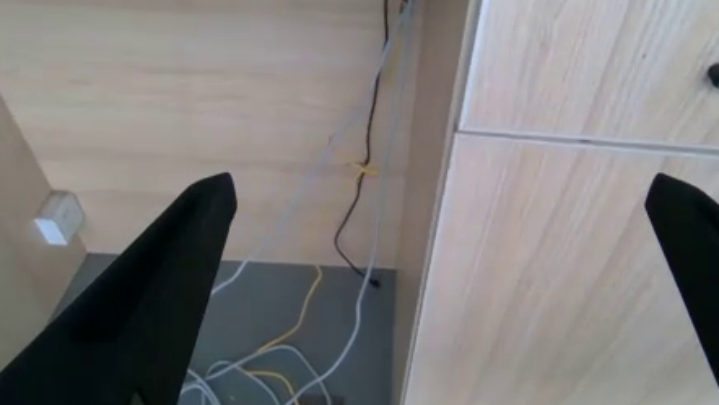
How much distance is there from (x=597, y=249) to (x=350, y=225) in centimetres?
72.6

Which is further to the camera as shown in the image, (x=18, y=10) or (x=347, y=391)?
(x=347, y=391)

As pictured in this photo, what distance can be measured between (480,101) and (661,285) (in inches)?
10.53

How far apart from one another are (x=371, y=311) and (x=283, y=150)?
38.6cm

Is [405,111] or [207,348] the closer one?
[405,111]

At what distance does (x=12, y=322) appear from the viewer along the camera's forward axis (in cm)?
106.3

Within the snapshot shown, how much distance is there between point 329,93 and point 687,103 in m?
0.651

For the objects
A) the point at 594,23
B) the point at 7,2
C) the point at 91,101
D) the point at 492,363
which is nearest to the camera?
the point at 594,23

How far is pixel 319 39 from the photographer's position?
0.859 m

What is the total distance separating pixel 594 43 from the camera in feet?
1.036

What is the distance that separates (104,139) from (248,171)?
25.8 centimetres

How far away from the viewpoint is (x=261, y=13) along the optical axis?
84.4cm

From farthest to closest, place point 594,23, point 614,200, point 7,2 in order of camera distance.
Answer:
point 7,2 > point 614,200 > point 594,23

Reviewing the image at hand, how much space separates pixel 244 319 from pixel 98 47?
0.572 metres

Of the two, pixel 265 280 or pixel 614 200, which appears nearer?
pixel 614 200

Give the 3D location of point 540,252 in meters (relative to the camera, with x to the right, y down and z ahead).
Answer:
(0.156, 0.044, 0.456)

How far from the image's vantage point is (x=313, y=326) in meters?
1.139

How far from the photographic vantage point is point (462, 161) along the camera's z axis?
1.283 ft

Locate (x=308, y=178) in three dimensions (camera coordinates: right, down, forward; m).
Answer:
(-0.093, -0.043, 1.063)

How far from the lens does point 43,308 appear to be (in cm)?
114.5

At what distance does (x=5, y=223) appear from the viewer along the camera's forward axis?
1030 millimetres

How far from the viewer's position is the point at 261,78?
36.22 inches

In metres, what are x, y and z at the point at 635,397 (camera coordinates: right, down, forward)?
(0.332, 0.236, 0.629)
